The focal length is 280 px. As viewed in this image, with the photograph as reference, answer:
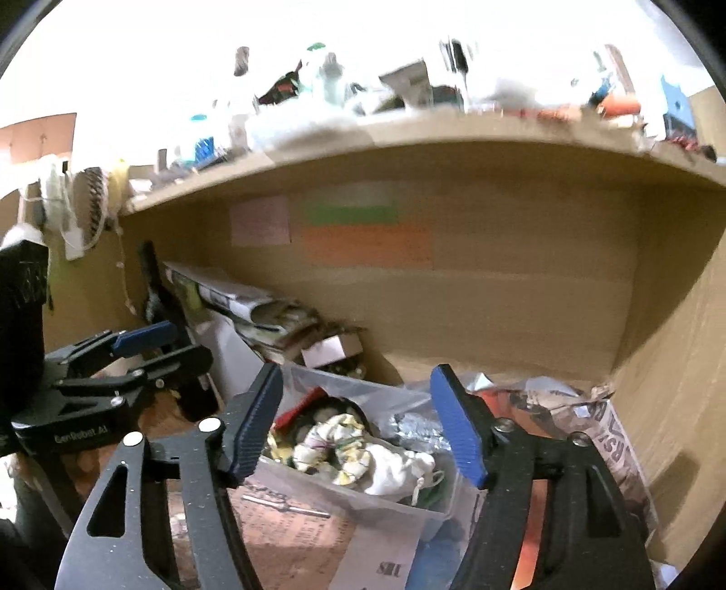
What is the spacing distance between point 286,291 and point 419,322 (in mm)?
239

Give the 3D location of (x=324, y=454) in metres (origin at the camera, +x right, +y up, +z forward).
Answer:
(-0.031, -0.149, 0.240)

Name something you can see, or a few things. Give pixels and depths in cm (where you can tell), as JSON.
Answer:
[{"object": "white pouch", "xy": [403, 468], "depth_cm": 20.5}, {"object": "clear plastic bin", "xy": [399, 499]}]

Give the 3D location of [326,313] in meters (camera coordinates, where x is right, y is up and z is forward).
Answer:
(-0.051, -0.022, 0.472)

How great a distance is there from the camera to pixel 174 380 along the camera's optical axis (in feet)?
0.389

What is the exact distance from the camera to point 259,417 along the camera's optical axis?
85 millimetres

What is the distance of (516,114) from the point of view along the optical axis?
0.110 metres

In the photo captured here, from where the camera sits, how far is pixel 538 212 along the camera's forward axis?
0.288 m

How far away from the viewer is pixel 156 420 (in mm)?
348

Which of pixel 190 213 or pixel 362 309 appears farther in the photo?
pixel 190 213

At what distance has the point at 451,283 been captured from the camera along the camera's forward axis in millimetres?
370

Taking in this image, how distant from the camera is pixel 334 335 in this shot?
40.8cm

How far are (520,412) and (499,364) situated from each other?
86 millimetres

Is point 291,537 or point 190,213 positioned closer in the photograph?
point 291,537

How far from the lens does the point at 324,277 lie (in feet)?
1.477

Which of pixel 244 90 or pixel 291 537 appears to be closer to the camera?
pixel 291 537

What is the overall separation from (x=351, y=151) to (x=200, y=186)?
0.155m

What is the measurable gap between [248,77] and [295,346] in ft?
1.234
